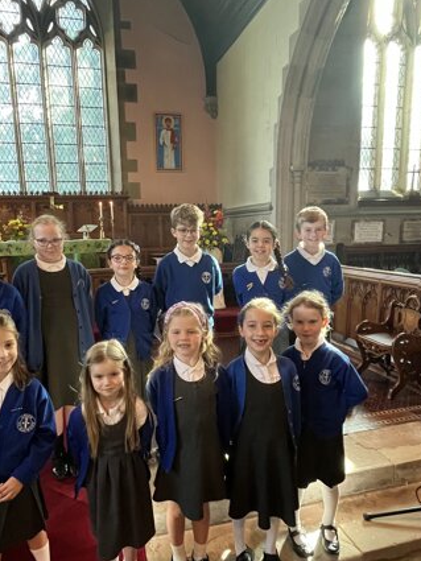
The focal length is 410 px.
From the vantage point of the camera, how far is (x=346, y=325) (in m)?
5.20

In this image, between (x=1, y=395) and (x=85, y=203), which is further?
(x=85, y=203)

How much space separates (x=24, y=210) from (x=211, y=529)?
20.8 ft

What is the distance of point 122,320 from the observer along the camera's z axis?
8.39 feet

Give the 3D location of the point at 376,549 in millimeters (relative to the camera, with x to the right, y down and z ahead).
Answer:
(880, 1433, 2157)

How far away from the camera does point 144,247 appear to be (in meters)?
8.23

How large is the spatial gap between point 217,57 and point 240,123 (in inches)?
67.5

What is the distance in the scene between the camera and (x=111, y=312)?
2.58 m

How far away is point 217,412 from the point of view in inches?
70.0

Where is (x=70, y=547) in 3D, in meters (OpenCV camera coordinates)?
(-0.71, 1.36, 1.99)

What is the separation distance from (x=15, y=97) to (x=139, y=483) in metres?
8.37

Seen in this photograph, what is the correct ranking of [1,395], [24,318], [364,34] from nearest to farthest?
[1,395]
[24,318]
[364,34]

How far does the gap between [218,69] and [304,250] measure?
6.67 m

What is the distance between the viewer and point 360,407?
3.57 metres

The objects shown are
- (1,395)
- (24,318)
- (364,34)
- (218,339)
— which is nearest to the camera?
(1,395)

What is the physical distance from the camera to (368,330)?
4198 mm

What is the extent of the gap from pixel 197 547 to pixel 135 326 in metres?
1.28

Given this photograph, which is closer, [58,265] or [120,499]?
[120,499]

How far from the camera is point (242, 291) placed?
283cm

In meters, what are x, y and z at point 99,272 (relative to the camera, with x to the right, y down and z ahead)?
(-1.48, -0.10, 5.42)

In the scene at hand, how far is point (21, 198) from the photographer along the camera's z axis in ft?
22.8

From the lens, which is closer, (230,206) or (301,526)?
(301,526)

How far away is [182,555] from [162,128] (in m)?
7.96
